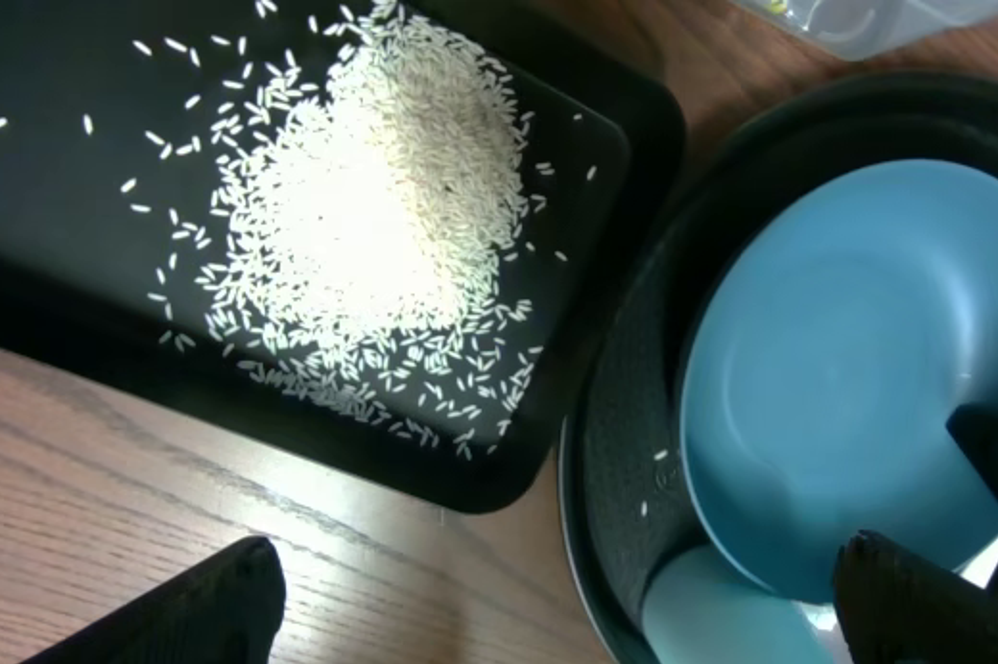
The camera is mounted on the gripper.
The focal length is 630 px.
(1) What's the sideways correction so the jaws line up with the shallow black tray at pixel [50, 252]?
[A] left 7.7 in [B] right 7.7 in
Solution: A
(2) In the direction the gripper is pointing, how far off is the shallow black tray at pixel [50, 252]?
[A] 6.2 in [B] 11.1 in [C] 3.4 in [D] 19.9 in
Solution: A
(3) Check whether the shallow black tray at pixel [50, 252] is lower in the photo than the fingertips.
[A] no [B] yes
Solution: A
